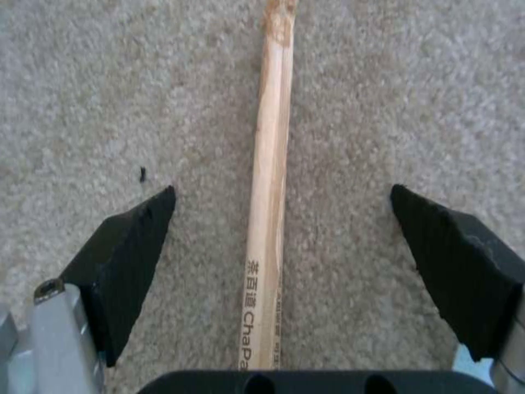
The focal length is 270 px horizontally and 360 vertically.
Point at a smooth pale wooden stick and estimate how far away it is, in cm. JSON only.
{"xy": [260, 349], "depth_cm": 9.8}
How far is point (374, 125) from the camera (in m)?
0.13
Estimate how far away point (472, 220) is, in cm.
8.7
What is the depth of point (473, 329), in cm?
7.9
